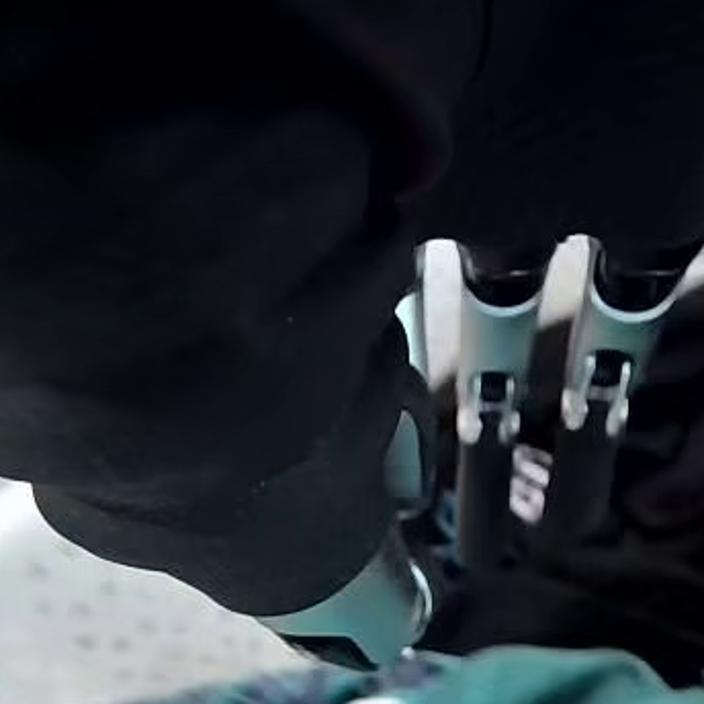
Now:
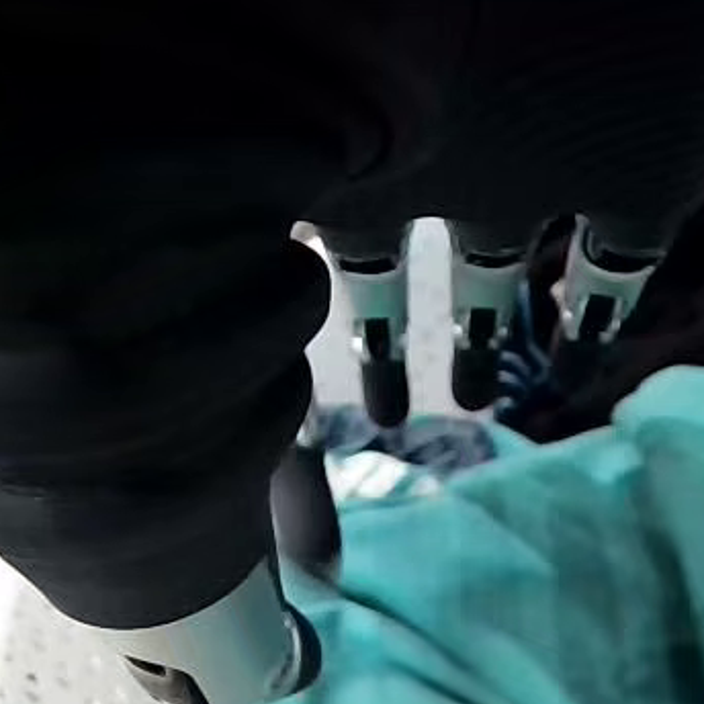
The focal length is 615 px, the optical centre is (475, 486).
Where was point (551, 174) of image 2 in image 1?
on the gripper
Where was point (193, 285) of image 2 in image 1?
on the gripper
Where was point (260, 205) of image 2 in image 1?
on the gripper
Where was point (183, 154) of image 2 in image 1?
on the gripper
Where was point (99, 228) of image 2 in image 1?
on the gripper
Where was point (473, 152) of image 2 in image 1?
on the gripper
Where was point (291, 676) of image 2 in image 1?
on the gripper
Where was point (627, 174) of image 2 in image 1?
on the gripper
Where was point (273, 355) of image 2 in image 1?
on the gripper
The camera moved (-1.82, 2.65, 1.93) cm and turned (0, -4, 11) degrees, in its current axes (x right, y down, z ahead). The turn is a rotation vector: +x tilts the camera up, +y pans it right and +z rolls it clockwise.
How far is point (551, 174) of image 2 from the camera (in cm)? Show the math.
Match in image 1: it moves with the camera, so can't triangulate
Estimated depth: about 6.6 cm
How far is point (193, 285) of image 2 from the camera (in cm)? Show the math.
Match in image 1: it moves with the camera, so can't triangulate
Estimated depth: about 5.2 cm
